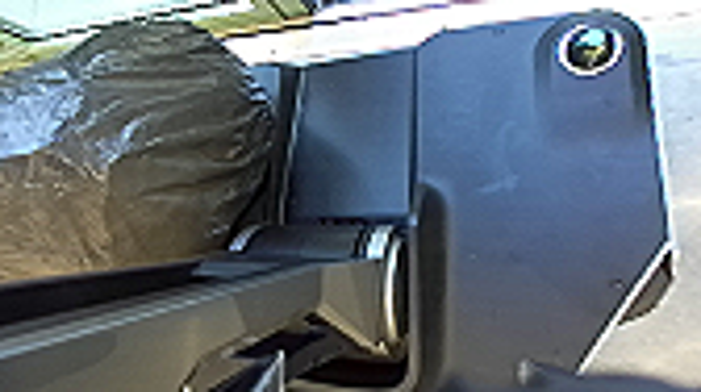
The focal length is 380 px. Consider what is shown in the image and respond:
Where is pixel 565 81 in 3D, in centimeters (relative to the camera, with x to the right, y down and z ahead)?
(22.4, -11.9, 38.9)

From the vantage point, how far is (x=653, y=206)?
0.346m

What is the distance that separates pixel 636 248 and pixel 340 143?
1.140 feet

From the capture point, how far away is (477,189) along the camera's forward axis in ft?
1.308

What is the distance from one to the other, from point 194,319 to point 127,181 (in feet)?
0.642

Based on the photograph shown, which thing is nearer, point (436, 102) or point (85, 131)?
point (85, 131)

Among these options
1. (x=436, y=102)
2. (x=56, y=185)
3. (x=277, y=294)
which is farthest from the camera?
(x=436, y=102)

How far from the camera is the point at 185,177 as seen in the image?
33.5 cm

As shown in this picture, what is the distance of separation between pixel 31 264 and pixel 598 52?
1.776 feet

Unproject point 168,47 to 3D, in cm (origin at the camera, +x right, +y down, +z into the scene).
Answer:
(-16.4, -13.5, 34.4)

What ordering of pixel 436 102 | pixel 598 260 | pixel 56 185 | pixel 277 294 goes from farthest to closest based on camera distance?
1. pixel 436 102
2. pixel 598 260
3. pixel 56 185
4. pixel 277 294

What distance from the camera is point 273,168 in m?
0.521

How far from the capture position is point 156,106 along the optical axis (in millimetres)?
321

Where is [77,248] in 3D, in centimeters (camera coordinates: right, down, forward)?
(-21.7, 4.2, 30.2)

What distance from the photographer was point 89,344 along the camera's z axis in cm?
11.7

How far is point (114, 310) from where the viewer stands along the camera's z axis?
0.136 m

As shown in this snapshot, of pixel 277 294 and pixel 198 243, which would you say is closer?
pixel 277 294

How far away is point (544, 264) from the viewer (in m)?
0.367

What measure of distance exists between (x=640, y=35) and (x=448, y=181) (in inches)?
9.18

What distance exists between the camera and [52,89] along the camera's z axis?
0.296 meters

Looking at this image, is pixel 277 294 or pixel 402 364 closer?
pixel 277 294

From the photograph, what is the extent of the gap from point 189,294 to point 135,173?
18.4 cm

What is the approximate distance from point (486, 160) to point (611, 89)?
0.444ft
